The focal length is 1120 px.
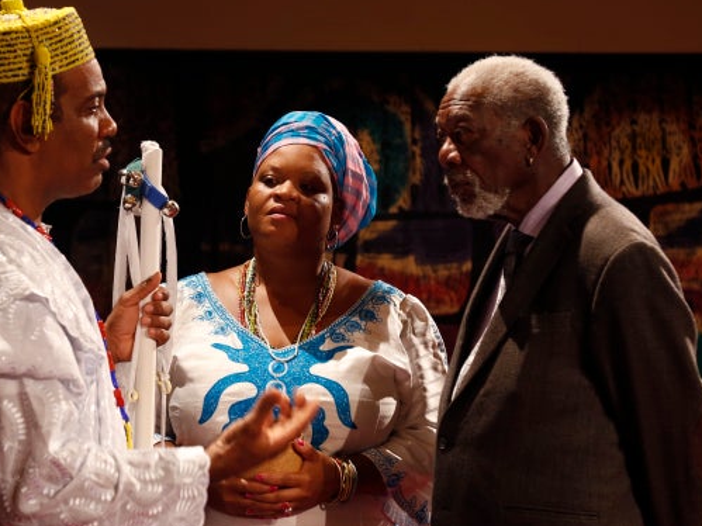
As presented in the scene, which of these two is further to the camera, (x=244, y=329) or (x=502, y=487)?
(x=244, y=329)

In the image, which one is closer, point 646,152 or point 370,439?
point 370,439

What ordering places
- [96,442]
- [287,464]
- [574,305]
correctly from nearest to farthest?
[96,442] < [574,305] < [287,464]

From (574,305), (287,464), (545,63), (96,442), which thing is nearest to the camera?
(96,442)

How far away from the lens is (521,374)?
1.92 m

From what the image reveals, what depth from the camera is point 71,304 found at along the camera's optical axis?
1.58m

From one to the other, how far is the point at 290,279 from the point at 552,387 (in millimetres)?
830

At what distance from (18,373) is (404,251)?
141 inches

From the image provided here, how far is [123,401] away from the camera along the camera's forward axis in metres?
1.91

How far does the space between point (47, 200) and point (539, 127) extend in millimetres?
920

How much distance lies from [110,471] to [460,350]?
885 millimetres

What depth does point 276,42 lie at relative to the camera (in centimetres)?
472

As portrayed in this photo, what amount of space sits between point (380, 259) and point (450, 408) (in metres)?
2.94

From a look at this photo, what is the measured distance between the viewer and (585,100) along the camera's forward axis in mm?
4862

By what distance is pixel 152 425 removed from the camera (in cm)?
203

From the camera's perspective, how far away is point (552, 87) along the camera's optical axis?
6.98ft

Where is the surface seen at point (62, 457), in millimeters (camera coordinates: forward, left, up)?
(1425, 370, -250)

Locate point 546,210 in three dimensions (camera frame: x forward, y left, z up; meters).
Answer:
(2.07, -0.36, 0.10)

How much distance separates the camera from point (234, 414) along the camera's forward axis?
238cm

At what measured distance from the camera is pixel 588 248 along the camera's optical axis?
1899 millimetres

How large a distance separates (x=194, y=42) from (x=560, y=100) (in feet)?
9.46

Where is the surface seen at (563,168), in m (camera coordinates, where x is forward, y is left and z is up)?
(2.11, -0.40, 0.18)

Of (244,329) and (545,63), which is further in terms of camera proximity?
(545,63)
